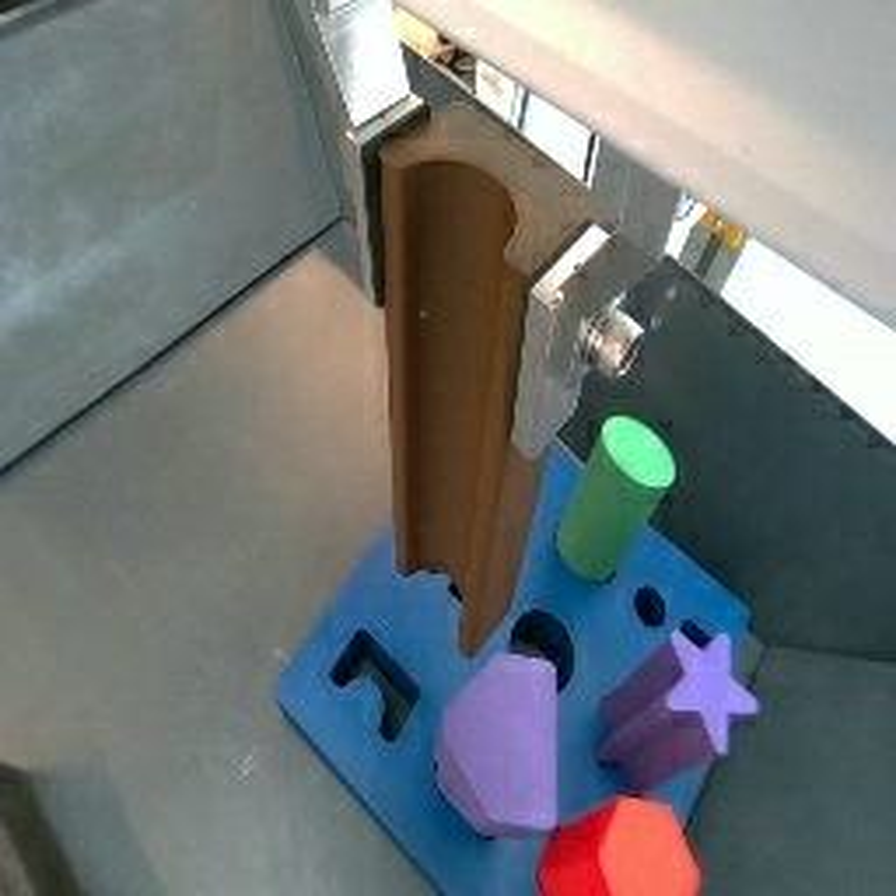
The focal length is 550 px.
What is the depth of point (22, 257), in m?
0.422
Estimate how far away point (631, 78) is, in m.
0.072
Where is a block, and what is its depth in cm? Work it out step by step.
Location: (495, 743)
Opposite edges: (439, 745), (554, 745)
Size in pixels = 554 − 439 = 115 px
Real size ≈ 5.0 cm
Distance from the camera = focal length × real size / size in pixels = 550 × 5.0 / 115 = 23.9 cm
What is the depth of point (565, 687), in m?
0.351
